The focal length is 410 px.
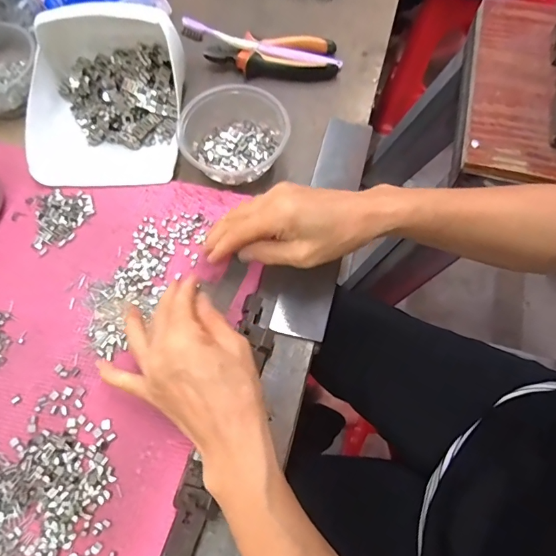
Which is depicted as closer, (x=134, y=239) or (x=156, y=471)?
(x=156, y=471)

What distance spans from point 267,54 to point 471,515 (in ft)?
1.643

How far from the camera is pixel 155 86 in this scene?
0.446 metres

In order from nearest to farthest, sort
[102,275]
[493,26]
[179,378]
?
[179,378] < [102,275] < [493,26]

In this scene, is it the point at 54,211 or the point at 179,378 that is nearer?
the point at 179,378

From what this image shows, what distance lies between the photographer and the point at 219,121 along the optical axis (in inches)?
17.83

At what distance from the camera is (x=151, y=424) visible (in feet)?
1.108

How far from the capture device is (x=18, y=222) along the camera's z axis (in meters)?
0.410

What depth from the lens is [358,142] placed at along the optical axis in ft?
1.444

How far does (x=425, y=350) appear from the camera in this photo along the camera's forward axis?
0.492 m

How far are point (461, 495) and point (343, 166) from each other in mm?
328

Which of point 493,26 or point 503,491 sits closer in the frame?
point 503,491

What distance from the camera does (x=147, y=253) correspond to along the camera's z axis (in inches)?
15.30

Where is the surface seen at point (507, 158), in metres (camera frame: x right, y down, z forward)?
(0.268, -0.139, 0.481)

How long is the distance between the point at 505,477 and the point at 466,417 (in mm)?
119

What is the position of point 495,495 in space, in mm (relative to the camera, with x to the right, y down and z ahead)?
(173, 173, 328)

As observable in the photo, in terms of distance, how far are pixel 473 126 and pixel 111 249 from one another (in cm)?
44.2

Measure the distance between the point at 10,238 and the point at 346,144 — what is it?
352 mm

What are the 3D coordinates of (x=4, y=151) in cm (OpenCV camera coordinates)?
(-29.6, -13.7, 44.8)

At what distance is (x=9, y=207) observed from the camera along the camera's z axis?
0.416 m

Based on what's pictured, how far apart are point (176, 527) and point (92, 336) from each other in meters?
0.171

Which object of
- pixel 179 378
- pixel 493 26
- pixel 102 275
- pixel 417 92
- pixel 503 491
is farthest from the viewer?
pixel 417 92

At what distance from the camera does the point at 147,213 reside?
16.13 inches
